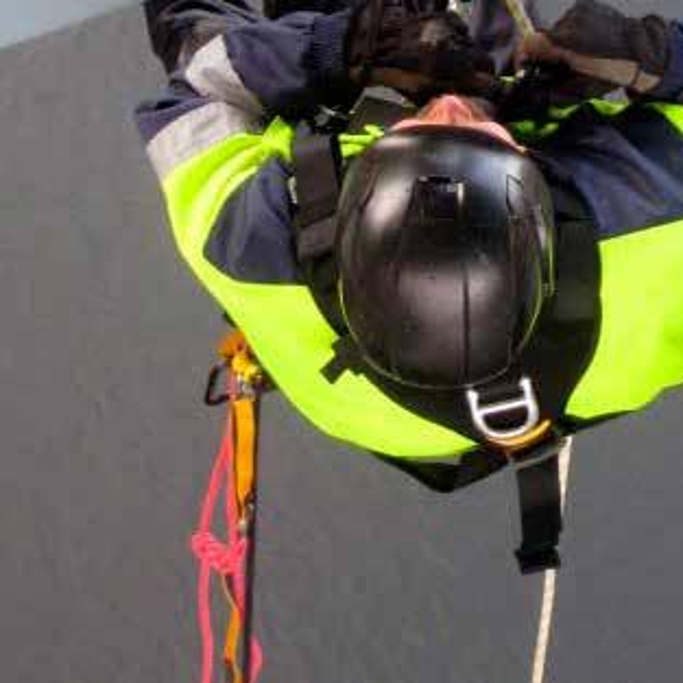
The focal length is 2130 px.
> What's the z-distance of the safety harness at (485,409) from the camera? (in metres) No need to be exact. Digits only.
2.47
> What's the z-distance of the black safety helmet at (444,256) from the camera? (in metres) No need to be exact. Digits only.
2.40
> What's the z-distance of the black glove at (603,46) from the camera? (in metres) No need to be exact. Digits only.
2.59
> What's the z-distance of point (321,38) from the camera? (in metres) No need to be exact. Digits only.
2.67
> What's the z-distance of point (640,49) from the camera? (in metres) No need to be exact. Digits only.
2.60
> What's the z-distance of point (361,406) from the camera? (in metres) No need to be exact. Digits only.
2.55
